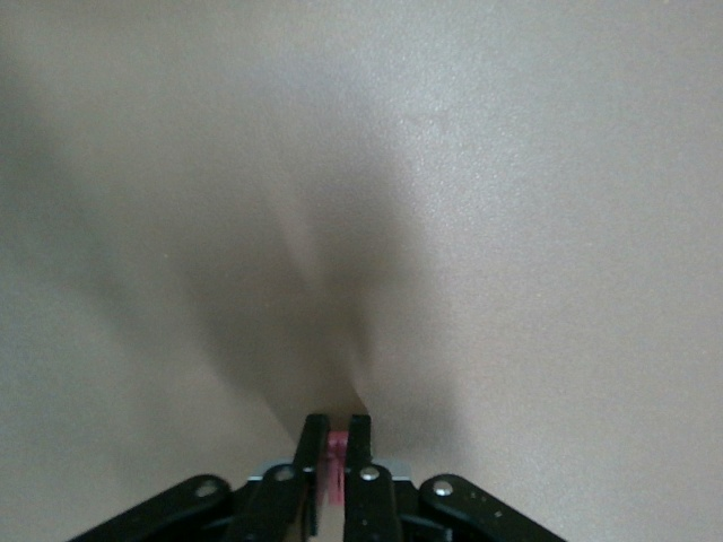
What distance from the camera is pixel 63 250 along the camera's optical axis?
0.141 meters

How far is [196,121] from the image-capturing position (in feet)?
0.438

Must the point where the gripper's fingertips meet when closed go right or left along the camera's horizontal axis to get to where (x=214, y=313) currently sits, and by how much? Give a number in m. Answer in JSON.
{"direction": "left", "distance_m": 0.040}

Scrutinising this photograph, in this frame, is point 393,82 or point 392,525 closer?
point 392,525

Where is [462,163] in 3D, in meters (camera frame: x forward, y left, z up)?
(0.137, -0.030, 0.035)

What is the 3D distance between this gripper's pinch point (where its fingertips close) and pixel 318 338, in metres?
0.045

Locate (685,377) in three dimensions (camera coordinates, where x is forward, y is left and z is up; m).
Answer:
(0.152, -0.112, -0.036)

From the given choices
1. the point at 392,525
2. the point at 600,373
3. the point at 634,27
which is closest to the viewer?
the point at 392,525

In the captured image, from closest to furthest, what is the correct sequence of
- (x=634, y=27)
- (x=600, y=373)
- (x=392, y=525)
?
(x=392, y=525), (x=634, y=27), (x=600, y=373)

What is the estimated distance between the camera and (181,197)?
13.8 cm

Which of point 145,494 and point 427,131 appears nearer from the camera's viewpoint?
point 427,131

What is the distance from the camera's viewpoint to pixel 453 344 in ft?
0.488

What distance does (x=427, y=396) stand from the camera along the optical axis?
0.153 meters

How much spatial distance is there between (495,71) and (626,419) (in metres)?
0.128

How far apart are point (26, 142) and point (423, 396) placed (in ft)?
0.496

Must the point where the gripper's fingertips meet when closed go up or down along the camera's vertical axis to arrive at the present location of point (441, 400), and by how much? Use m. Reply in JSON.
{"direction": "up", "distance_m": 0.019}

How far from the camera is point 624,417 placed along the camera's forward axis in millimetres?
155

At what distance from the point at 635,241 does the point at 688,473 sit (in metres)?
0.091

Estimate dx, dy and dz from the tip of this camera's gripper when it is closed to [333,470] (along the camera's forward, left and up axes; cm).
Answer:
(-1.3, 0.0, -0.5)

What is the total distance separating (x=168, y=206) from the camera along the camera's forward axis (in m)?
0.139

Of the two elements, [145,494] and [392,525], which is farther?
[145,494]

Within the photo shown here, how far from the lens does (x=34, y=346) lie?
0.148m

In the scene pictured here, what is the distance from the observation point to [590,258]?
0.470 feet

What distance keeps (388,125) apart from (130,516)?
123mm

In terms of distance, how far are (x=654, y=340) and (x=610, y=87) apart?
0.085 meters

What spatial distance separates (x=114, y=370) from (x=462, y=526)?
0.122 metres

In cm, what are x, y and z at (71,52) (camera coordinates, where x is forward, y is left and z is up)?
(12.9, 8.7, 6.6)
